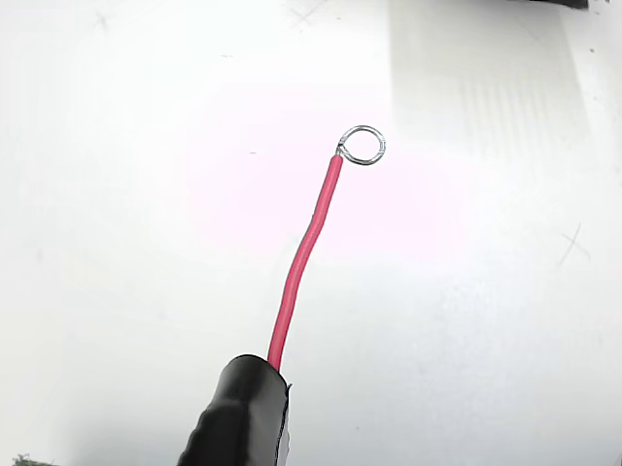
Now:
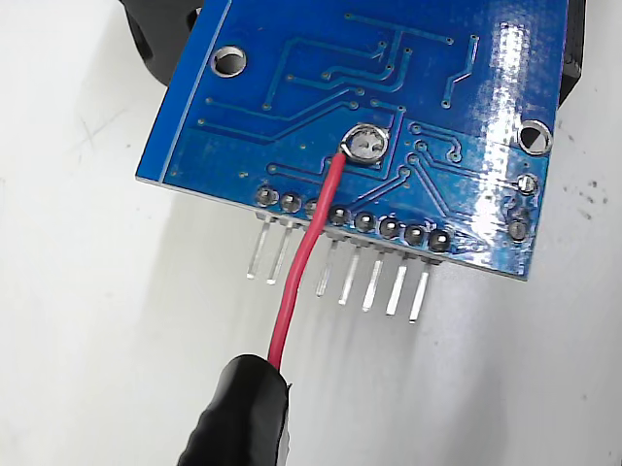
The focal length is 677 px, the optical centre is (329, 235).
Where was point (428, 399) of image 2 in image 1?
[591, 129]
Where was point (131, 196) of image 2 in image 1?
[343, 45]
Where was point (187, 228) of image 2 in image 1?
[394, 56]
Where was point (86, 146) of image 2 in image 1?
[293, 23]
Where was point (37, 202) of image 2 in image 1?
[261, 62]
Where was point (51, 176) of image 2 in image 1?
[268, 45]
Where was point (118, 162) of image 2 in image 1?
[324, 29]
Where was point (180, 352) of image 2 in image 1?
[418, 128]
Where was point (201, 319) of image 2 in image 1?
[427, 105]
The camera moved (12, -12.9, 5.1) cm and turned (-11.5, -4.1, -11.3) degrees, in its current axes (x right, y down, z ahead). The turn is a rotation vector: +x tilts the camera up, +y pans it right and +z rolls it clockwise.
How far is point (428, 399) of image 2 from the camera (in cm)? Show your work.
In image 1: (591, 129)
Lens distortion: too large to triangulate
Depth by eye ≈ 20.7 cm
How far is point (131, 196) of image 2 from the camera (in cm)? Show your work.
In image 1: (343, 45)
Lens distortion: too large to triangulate
Depth by eye ≈ 22.7 cm
